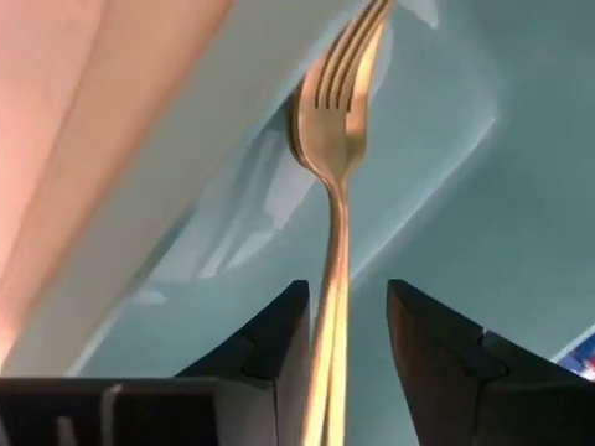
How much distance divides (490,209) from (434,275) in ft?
0.11

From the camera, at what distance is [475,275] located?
0.15 metres

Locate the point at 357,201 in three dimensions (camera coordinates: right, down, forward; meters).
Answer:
(0.023, -0.008, 0.153)

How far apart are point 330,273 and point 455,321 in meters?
0.04

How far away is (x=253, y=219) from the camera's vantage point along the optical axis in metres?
0.14

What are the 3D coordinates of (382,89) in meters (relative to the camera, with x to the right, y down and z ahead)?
(0.027, -0.042, 0.125)

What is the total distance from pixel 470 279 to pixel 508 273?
0.01 meters

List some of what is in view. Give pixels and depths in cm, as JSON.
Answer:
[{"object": "slim all-gold metal fork", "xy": [337, 174], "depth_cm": 11.0}]

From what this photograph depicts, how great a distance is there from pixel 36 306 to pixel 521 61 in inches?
6.67

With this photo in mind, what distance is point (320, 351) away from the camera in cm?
11.7

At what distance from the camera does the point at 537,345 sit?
13.9 cm

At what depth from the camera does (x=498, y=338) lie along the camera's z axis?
0.233 feet

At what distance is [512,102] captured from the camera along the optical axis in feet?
0.47

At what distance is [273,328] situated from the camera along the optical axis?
7.5cm

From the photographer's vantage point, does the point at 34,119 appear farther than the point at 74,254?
No

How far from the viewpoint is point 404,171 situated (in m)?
0.15

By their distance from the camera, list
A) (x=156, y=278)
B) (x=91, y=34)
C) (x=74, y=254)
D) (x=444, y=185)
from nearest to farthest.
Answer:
(x=91, y=34), (x=74, y=254), (x=156, y=278), (x=444, y=185)

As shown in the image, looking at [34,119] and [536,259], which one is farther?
[536,259]
